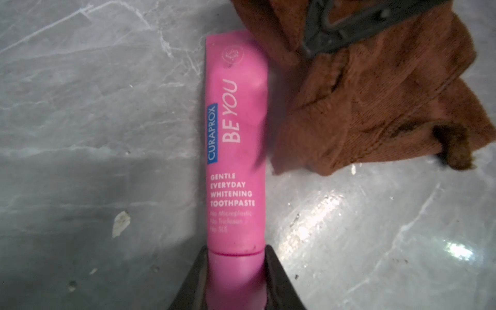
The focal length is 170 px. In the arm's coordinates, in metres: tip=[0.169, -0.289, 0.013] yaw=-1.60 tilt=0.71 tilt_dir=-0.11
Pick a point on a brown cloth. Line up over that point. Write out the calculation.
Brown cloth: pixel (383, 102)
Going straight down, the gripper lands at: (241, 253)
Gap right in the image ≈ 0.094 m
Gap up in the image ≈ 0.085 m
Image right, in the arm's axes = (cos(yaw), sin(yaw)) = (cos(-1.60), sin(-1.60)) = (-0.029, -1.000)
Image up, in the arm's axes = (-sin(yaw), cos(yaw)) = (1.000, -0.029)
Move = gap right × image right + gap up × image up = 0.094 × (-0.029, -1.000) + 0.085 × (1.000, -0.029) = (0.082, -0.096) m
Goal = tip + move = (0.169, -0.289) + (0.082, -0.096) = (0.251, -0.385) m
Distance to move = √(0.082² + (-0.096)²) = 0.126 m
Lined up before the move (within 0.02 m)? 0.126 ≥ 0.02, so no
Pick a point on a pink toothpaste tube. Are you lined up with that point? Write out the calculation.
Pink toothpaste tube: pixel (236, 58)
Going straight down, the gripper lands at: (241, 253)
Gap right in the image ≈ -0.004 m
Gap up in the image ≈ 0.099 m
Image right, in the arm's axes = (cos(yaw), sin(yaw)) = (cos(-1.60), sin(-1.60)) = (-0.029, -1.000)
Image up, in the arm's axes = (-sin(yaw), cos(yaw)) = (1.000, -0.029)
Move = gap right × image right + gap up × image up = -0.004 × (-0.029, -1.000) + 0.099 × (1.000, -0.029) = (0.099, 0.001) m
Goal = tip + move = (0.169, -0.289) + (0.099, 0.001) = (0.268, -0.288) m
Distance to move = √(0.099² + 0.001²) = 0.099 m
Lined up (within 0.02 m)? 0.099 ≥ 0.02, so no
